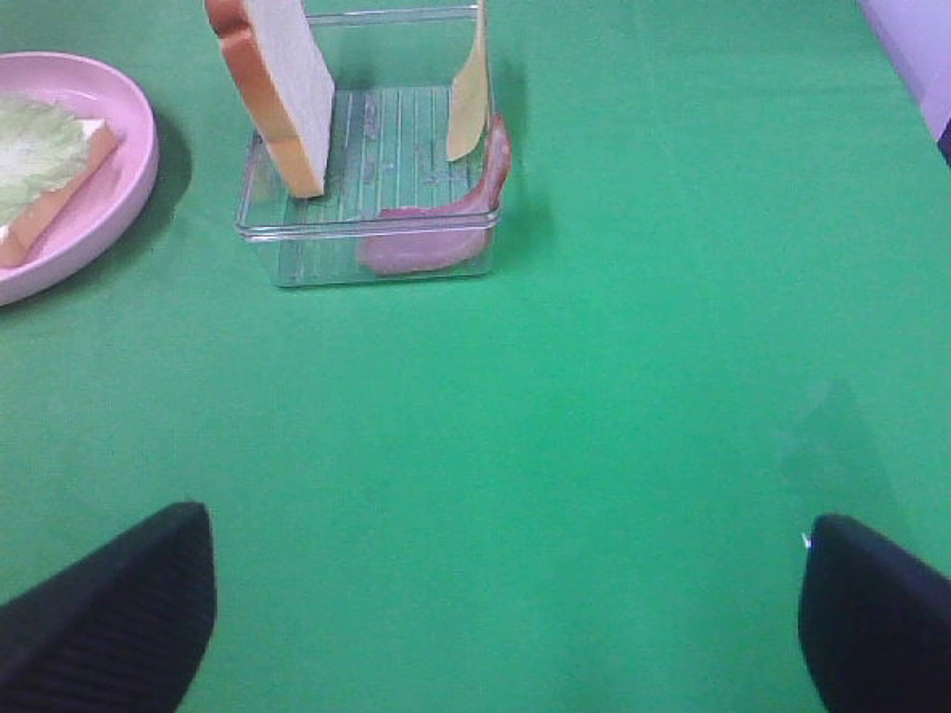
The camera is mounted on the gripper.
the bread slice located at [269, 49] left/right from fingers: 11.8 cm to the left.
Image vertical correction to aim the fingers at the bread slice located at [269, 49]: Up.
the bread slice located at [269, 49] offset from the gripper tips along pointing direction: 34.2 cm.
